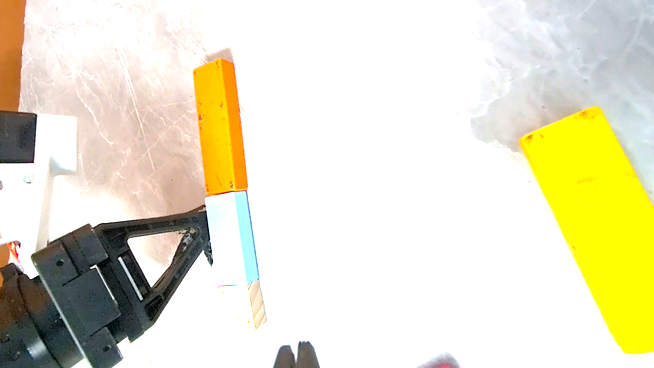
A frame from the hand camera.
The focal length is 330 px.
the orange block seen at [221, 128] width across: 3.2 cm
